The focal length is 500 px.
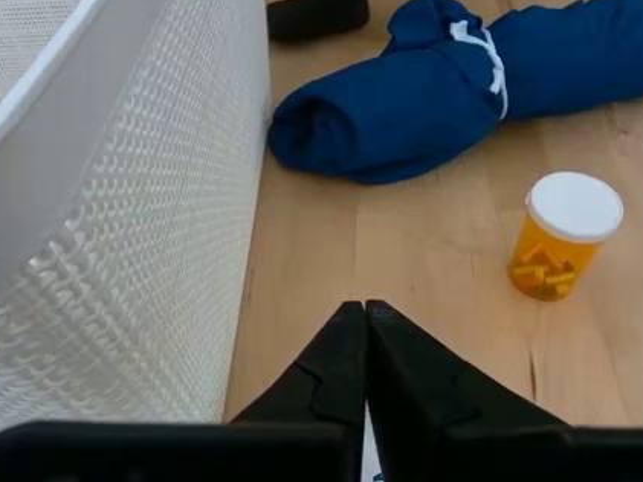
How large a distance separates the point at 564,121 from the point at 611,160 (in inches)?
2.12

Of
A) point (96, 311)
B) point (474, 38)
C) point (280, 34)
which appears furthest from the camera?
point (280, 34)

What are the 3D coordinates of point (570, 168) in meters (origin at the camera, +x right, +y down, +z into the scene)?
(0.186, -0.054, 0.375)

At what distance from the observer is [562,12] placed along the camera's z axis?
14.97 inches

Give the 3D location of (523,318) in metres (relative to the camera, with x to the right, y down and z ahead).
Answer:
(0.119, 0.046, 0.297)

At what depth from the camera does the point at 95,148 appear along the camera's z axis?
0.108 m

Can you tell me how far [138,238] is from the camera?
13.9 cm

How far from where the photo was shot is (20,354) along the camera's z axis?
0.106 meters

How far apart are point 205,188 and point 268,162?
0.188 metres

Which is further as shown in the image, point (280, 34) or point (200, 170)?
point (280, 34)

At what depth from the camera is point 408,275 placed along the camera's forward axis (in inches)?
12.60

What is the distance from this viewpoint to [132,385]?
147mm

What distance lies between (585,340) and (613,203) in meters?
0.080

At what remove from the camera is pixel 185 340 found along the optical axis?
0.193m

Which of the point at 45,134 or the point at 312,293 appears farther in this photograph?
the point at 312,293

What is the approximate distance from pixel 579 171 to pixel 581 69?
77 millimetres

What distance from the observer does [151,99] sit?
14.3 cm

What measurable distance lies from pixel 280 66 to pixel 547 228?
0.323 meters

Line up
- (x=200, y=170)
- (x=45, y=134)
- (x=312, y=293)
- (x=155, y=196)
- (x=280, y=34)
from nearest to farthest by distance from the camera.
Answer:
(x=45, y=134), (x=155, y=196), (x=200, y=170), (x=312, y=293), (x=280, y=34)

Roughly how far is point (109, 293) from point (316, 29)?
17.62 inches

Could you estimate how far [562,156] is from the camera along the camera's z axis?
0.384 meters

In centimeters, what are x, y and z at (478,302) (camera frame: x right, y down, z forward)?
(9.6, 3.8, 30.5)
